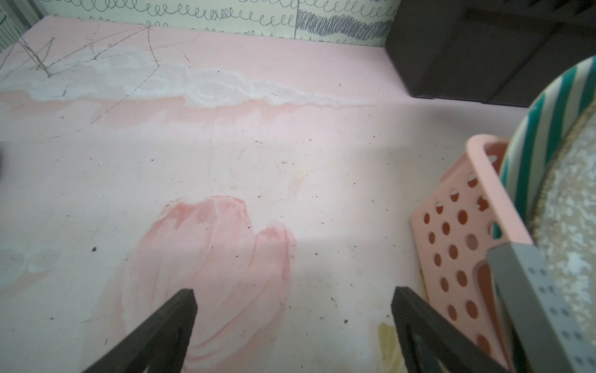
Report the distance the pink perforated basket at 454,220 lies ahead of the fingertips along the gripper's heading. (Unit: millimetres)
36 mm
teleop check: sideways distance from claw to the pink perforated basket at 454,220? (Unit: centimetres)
9.3 cm to the right
